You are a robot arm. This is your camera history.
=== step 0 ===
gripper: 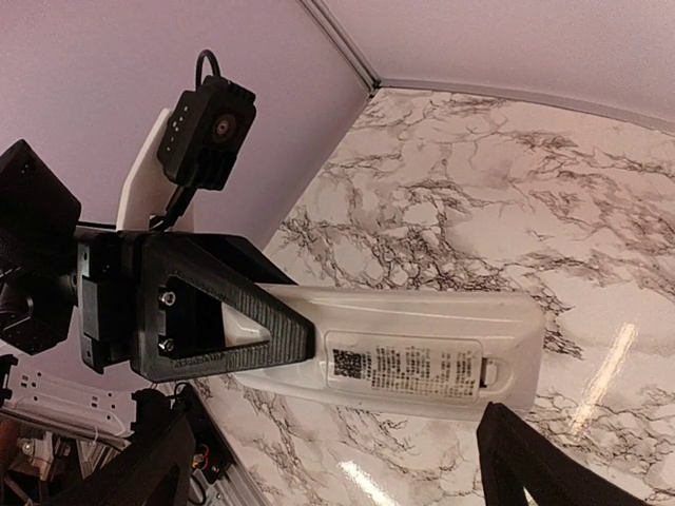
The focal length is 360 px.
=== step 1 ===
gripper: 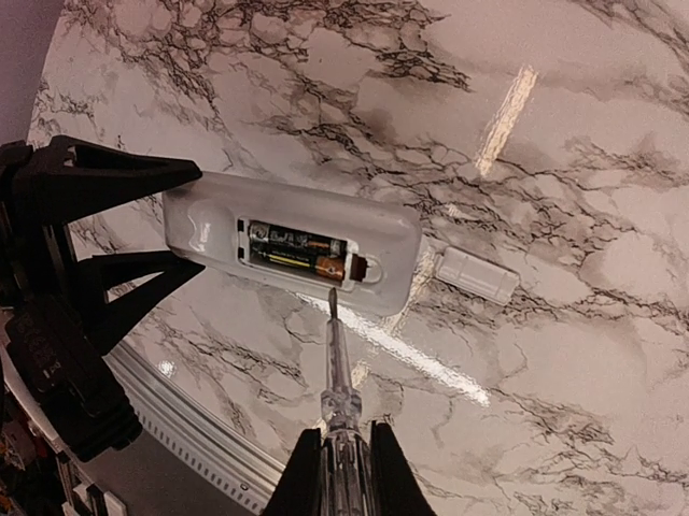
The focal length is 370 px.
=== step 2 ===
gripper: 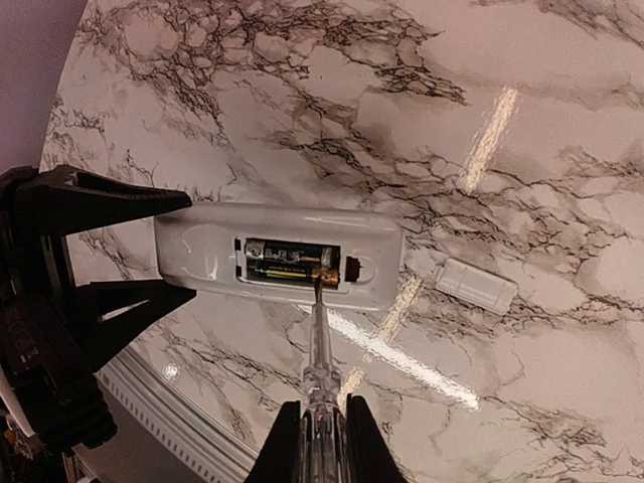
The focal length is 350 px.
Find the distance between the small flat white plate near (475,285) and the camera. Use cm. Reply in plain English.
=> In camera coordinates, the small flat white plate near (475,285) has a depth of 22.2 centimetres.
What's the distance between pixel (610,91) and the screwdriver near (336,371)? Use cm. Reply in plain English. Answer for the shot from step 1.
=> distance from pixel (610,91) to the screwdriver near (336,371) is roughly 24.6 centimetres
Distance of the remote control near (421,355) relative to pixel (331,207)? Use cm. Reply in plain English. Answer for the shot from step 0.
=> The Euclidean distance from pixel (331,207) to the remote control near (421,355) measures 52.5 centimetres.
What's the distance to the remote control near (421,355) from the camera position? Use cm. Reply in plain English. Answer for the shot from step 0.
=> The z-distance from the camera to the remote control near (421,355) is 11.4 centimetres.
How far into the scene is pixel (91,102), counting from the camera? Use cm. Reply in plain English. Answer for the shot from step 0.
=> Pixel (91,102) appears at a camera distance of 47.0 centimetres.
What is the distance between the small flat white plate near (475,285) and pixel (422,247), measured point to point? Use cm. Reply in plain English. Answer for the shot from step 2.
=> Straight-line distance, the small flat white plate near (475,285) to pixel (422,247): 4.7 centimetres.
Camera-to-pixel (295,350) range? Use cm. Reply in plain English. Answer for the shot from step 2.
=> Pixel (295,350) sits 28.7 centimetres from the camera.
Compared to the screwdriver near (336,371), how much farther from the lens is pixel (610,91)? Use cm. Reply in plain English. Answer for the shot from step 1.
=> Measured from the camera, pixel (610,91) sits behind the screwdriver near (336,371) by 7.0 centimetres.
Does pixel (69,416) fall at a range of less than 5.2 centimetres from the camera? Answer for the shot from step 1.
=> no
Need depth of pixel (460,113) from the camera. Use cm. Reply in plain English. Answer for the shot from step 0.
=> The estimated depth of pixel (460,113) from the camera is 54.9 centimetres.
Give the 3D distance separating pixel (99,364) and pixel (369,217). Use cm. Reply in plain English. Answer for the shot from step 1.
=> The distance separating pixel (99,364) and pixel (369,217) is roughly 10.9 centimetres.
